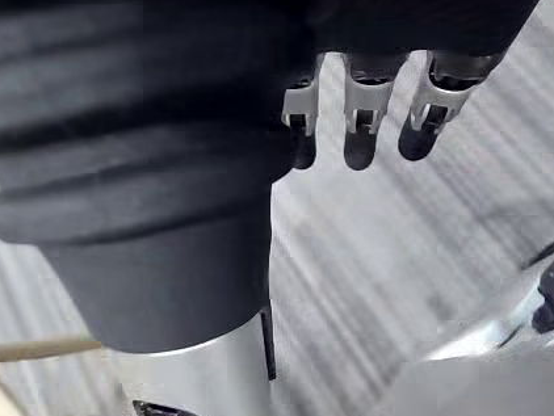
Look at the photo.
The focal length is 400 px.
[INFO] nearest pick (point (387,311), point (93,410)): point (387,311)
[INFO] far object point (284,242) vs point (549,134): point (284,242)
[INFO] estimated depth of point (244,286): 0.06 meters
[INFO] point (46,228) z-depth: 0.05 meters
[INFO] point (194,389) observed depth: 0.06 meters
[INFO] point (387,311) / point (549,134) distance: 0.33 meters
